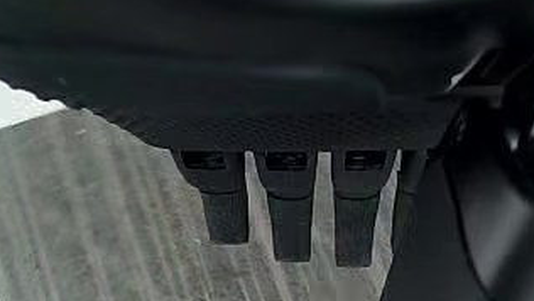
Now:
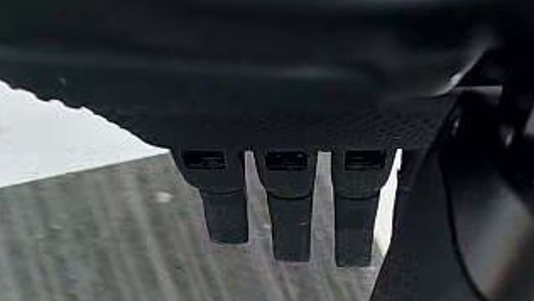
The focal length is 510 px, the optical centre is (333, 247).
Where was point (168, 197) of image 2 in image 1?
hidden
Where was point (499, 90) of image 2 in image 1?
on the gripper
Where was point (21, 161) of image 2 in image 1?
hidden
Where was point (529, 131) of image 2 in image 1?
on the gripper
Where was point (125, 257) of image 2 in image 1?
hidden
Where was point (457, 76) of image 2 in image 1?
on the gripper
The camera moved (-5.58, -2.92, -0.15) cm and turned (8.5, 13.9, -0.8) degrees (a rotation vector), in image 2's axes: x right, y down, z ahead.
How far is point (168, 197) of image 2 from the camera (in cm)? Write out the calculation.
Same point in image 1: hidden, so can't triangulate
Depth ≈ 59.3 cm
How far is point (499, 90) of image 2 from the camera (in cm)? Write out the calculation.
Same point in image 1: it moves with the camera, so can't triangulate
Depth ≈ 6.1 cm
